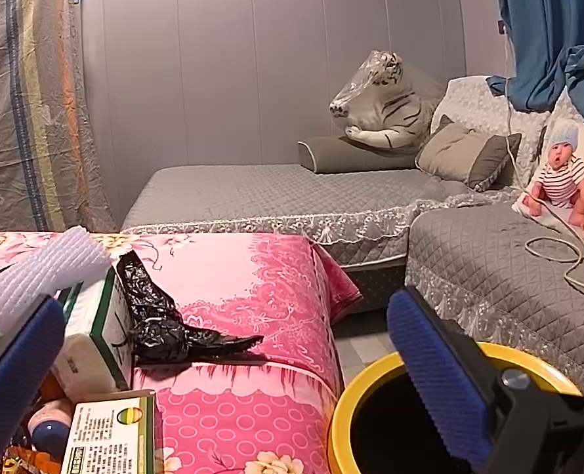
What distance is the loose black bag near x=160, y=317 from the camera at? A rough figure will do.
0.41 m
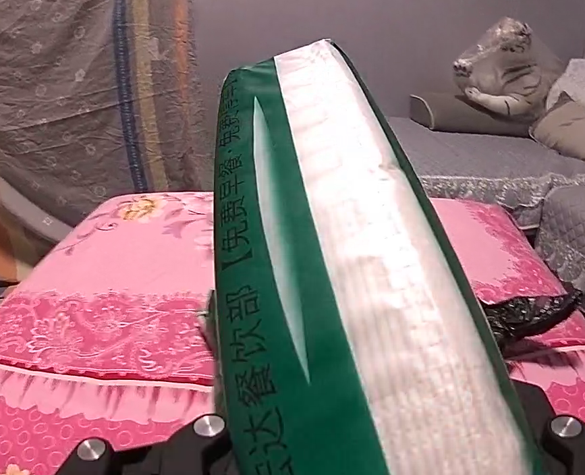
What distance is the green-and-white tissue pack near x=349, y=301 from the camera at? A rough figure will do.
0.08 m
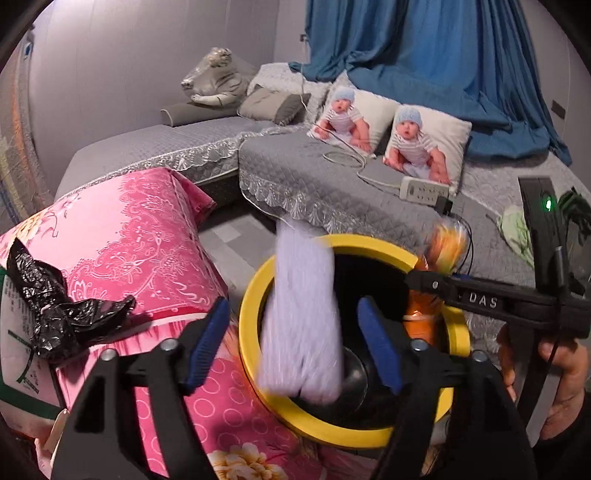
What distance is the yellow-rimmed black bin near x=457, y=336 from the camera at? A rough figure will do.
0.20 m
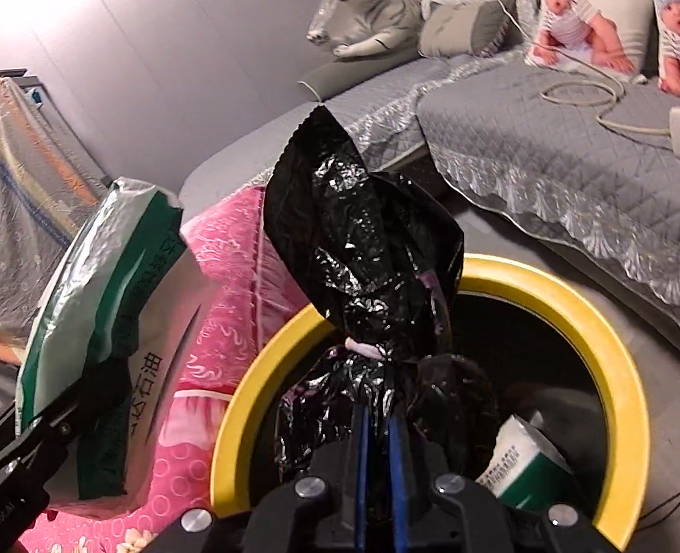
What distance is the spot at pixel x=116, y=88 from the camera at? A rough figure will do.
1.47 m
